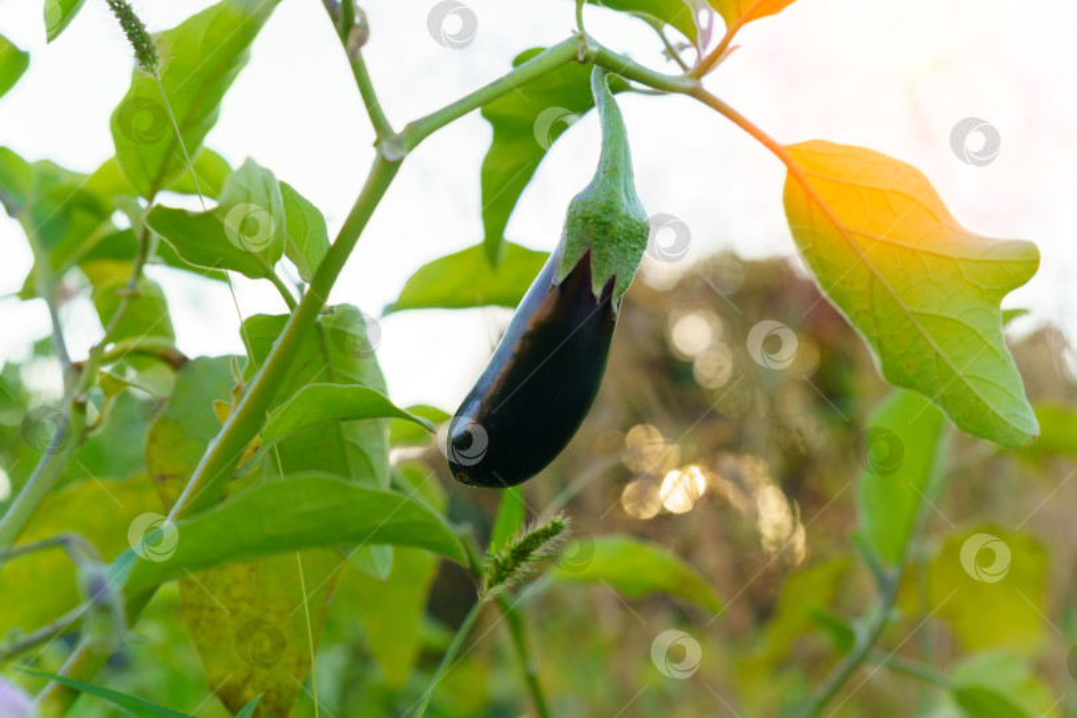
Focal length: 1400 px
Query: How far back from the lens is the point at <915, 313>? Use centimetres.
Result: I'd say 61.8 centimetres.
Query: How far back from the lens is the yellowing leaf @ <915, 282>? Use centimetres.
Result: I'd say 61.9 centimetres.
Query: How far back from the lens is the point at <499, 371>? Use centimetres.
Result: I'd say 53.3 centimetres.
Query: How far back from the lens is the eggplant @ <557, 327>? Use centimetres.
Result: I'd say 53.2 centimetres.
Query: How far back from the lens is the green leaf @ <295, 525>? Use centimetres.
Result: I'd say 48.7 centimetres.
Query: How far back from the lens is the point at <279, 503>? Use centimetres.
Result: I'd say 47.5 centimetres.
